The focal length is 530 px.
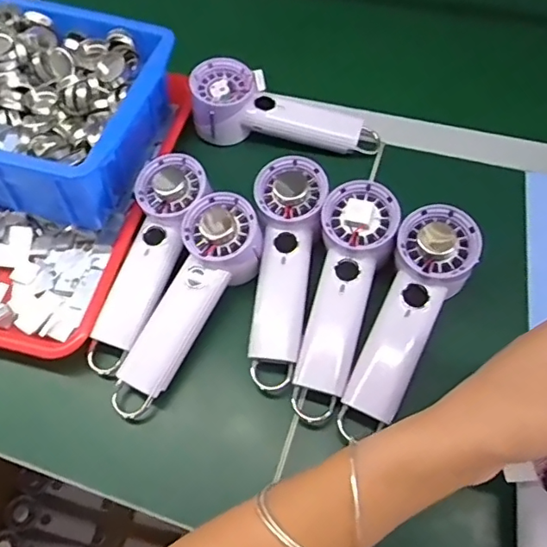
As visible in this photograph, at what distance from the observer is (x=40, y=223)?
51.6cm

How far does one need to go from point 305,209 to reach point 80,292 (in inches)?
8.51

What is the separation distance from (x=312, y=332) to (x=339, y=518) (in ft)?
0.568

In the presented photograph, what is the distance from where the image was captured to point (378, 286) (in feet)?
1.479

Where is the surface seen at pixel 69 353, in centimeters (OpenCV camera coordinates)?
(-17.1, 6.7, 44.9)

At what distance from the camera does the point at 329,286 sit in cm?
44.7

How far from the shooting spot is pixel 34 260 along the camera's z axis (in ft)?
1.663

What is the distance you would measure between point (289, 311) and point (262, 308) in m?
0.022

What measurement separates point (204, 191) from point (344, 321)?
0.167 m

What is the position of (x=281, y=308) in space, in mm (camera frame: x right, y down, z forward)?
(7, 29, 447)

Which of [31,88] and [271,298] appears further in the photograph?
[31,88]

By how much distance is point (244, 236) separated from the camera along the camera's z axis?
0.446 metres

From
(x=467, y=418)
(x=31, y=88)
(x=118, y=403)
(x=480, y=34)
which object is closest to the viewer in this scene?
(x=467, y=418)

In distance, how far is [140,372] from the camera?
0.430 meters

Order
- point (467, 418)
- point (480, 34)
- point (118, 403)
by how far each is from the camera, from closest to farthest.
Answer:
1. point (467, 418)
2. point (118, 403)
3. point (480, 34)

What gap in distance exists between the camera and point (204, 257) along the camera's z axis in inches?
17.43

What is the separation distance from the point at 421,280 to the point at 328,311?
0.258 ft

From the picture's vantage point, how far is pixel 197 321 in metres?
0.452

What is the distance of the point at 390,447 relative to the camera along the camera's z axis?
275 mm

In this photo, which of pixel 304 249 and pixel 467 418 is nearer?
pixel 467 418

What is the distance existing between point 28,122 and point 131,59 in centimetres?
11.7

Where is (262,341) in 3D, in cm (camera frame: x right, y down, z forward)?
(-0.9, 5.5, 43.8)

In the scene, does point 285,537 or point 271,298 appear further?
point 271,298
